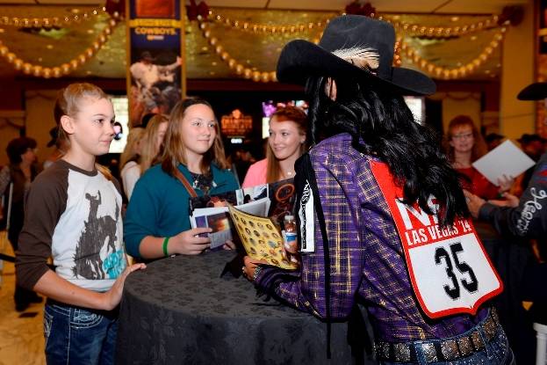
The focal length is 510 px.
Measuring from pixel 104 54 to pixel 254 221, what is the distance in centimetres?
1032

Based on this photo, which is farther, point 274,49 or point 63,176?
point 274,49

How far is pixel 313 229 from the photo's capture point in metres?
1.08

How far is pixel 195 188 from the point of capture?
7.61 ft

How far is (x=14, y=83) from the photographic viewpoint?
13734 millimetres

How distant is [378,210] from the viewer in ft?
3.53

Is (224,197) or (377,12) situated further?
(377,12)

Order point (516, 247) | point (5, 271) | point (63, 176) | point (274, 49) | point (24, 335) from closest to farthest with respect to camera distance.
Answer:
point (63, 176) < point (516, 247) < point (24, 335) < point (5, 271) < point (274, 49)

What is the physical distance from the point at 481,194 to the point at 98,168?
2683 mm

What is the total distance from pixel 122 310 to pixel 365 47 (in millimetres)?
995

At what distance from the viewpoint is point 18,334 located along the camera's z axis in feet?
12.9

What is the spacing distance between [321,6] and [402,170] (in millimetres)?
6704

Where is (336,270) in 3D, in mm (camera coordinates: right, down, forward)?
(130, 181, 1055)

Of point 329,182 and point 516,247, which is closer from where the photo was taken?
point 329,182

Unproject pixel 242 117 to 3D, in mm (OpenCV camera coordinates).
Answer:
(-906, -1916, 15078)

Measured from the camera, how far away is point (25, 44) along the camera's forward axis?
977 cm

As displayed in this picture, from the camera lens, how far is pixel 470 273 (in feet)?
3.85

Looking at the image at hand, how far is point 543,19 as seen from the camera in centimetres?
679

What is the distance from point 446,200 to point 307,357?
497 millimetres

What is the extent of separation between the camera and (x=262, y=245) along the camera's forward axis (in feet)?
5.06

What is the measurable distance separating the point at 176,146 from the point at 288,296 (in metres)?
1.33

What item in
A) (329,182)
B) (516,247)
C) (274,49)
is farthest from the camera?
(274,49)

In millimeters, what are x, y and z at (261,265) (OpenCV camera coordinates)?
(-33, 222, 1375)
